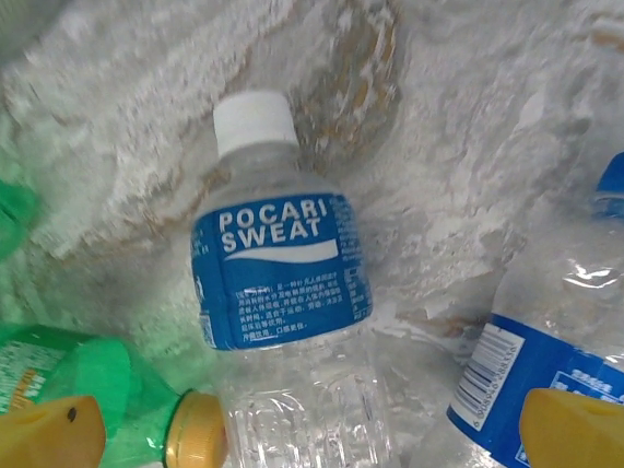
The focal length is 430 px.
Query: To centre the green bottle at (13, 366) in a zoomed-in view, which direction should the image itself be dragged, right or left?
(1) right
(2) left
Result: (1) right
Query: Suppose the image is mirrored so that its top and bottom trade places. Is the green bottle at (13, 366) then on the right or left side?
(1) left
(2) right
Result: (1) left
